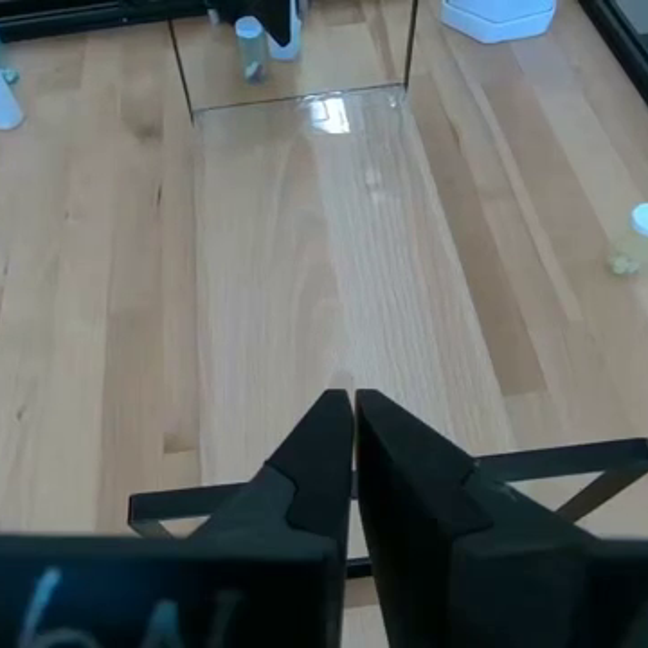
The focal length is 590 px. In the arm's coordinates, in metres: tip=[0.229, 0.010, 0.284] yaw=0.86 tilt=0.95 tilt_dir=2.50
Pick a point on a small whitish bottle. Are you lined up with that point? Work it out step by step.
Small whitish bottle: pixel (630, 251)
Where the gripper would land if it went straight down: (354, 615)
Gap right in the image ≈ 0.229 m
Gap up in the image ≈ 0.250 m
Image right, in the arm's axes = (cos(yaw), sin(yaw)) = (cos(0.86), sin(0.86)) = (0.652, 0.758)
Image up, in the arm's axes = (-sin(yaw), cos(yaw)) = (-0.758, 0.652)
Move = gap right · image right + gap up · image up = 0.229 · (0.652, 0.758) + 0.250 · (-0.758, 0.652) = (-0.040, 0.337) m
New position = tip + move = (0.229, 0.010) + (-0.040, 0.337) = (0.189, 0.347) m
Distance to move = √((-0.040)² + 0.337²) = 0.339 m
Lined up (within 0.02 m)? 0.339 ≥ 0.02, so no
